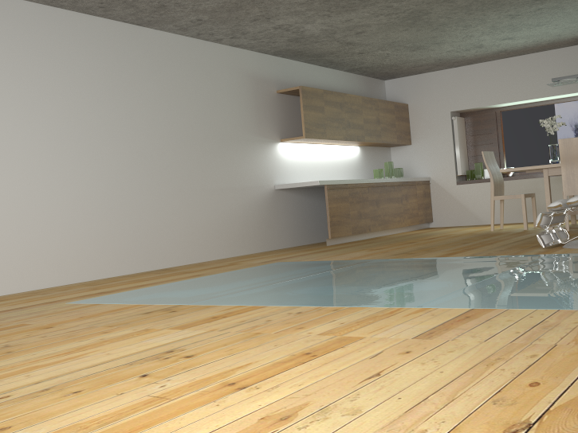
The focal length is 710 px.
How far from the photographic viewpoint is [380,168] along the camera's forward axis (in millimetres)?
11145

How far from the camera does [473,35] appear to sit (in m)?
8.62

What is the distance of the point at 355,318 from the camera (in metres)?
3.14

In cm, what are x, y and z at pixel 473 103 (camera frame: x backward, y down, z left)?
(-1063, -172, -280)

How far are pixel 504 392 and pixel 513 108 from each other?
9.56 m

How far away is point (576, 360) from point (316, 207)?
7.52 meters

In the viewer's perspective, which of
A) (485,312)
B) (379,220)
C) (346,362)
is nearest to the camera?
(346,362)

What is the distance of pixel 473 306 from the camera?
10.5 feet

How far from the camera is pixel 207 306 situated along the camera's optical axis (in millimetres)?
4009

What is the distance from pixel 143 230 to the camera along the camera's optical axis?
22.9ft

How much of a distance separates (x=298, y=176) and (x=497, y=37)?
309 centimetres

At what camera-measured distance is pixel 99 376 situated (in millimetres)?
2439

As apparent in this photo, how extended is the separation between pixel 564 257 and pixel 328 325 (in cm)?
264

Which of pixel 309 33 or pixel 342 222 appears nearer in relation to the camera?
pixel 309 33

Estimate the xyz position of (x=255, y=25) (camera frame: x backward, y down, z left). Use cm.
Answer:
(-740, -201, 35)

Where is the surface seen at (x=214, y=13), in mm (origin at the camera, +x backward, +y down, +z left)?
(-6808, -1973, 726)

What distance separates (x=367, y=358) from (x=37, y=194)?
4.43 m

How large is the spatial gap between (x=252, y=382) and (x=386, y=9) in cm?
571

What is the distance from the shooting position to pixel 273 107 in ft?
29.1

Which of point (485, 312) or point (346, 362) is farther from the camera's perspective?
point (485, 312)

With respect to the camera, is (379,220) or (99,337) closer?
(99,337)

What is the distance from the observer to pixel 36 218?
5997 millimetres

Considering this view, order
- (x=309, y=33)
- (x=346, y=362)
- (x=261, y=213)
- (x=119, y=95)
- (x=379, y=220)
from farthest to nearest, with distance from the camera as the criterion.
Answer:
(x=379, y=220), (x=261, y=213), (x=309, y=33), (x=119, y=95), (x=346, y=362)
